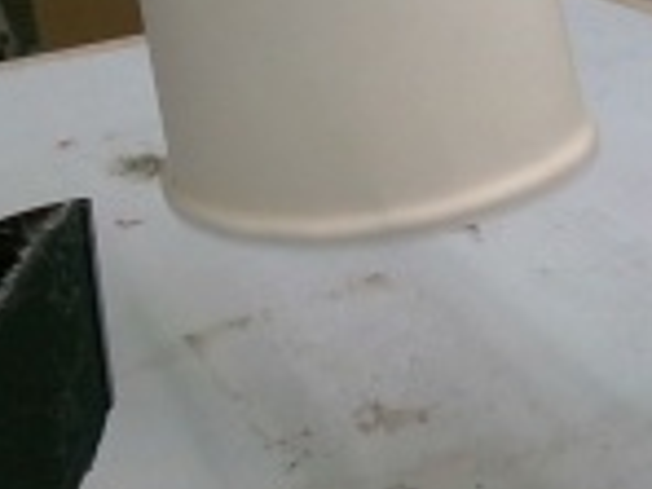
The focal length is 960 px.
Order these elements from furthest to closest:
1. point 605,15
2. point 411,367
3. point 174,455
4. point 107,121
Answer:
point 605,15, point 107,121, point 411,367, point 174,455

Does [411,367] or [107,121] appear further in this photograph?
[107,121]

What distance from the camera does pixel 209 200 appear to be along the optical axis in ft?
0.504

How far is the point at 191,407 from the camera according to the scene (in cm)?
28.2

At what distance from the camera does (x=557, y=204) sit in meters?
0.381

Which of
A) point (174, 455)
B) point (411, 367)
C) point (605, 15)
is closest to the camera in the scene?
point (174, 455)

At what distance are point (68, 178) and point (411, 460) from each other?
0.780ft

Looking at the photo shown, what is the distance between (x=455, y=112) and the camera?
139mm

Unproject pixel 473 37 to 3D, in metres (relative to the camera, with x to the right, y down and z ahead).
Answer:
(0.021, -0.030, 0.140)

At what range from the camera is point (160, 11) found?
0.150 meters

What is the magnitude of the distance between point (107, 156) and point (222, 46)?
1.045 ft

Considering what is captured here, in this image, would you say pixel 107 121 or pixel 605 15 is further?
pixel 605 15

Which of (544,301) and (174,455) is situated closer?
(174,455)

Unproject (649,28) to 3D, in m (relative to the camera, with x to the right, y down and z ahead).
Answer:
(0.193, -0.128, 0.574)

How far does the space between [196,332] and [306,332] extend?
0.120 ft

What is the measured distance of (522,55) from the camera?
0.470 feet

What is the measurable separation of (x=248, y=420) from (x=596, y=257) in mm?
145

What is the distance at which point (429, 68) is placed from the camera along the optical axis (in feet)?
0.453

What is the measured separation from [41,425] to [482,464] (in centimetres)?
18.0

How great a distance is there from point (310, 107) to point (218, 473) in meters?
0.144

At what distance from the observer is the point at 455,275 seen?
338 mm

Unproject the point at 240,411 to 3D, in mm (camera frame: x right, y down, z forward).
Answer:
(-25, 49, 278)

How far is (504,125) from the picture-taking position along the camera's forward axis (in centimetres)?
14.2
